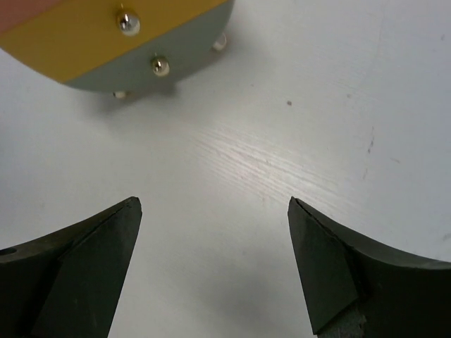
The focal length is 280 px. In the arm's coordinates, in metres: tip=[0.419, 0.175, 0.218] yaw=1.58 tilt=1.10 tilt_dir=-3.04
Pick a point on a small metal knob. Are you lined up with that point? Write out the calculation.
Small metal knob: pixel (129, 24)
Where the gripper would land if lowered vertically: (249, 219)
Gap right in the picture ~ -0.094 m
Gap up in the picture ~ 0.170 m
Picture right, in the arm's axes = (cos(yaw), sin(yaw)) = (cos(1.58), sin(1.58)) = (-0.009, 1.000)
Picture up, in the arm's axes = (-sin(yaw), cos(yaw)) = (-1.000, -0.009)
Move = gap right * picture right + gap up * picture up = -0.094 * (-0.009, 1.000) + 0.170 * (-1.000, -0.009) = (-0.169, -0.096) m
New position = tip + move = (0.419, 0.175) + (-0.169, -0.096) = (0.250, 0.079) m
Length of the move = sqrt((-0.169)**2 + (-0.096)**2) = 0.194 m
Lined up (within 0.02 m)? 0.194 >= 0.02, so no
